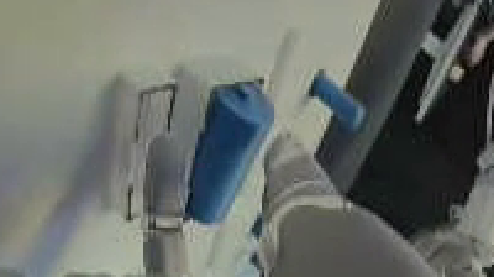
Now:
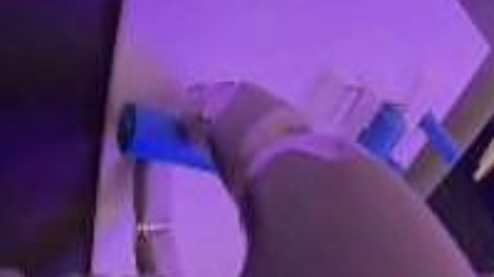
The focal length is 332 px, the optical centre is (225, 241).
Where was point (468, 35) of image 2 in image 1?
out of view
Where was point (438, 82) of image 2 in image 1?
[324, 35]
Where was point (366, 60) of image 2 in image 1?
[183, 42]
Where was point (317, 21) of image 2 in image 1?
[58, 27]
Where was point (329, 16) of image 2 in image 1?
[77, 12]
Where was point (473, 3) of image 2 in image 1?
out of view
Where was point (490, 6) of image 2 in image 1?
out of view
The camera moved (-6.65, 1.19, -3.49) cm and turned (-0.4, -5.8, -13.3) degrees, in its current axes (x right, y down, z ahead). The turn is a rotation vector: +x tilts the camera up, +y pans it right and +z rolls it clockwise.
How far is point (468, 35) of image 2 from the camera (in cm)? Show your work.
In image 1: out of view, so can't triangulate
Depth ~ 21.4 cm
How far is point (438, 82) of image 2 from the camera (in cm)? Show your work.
In image 1: (324, 35)
Lens distortion: too large to triangulate
Depth ~ 24.2 cm
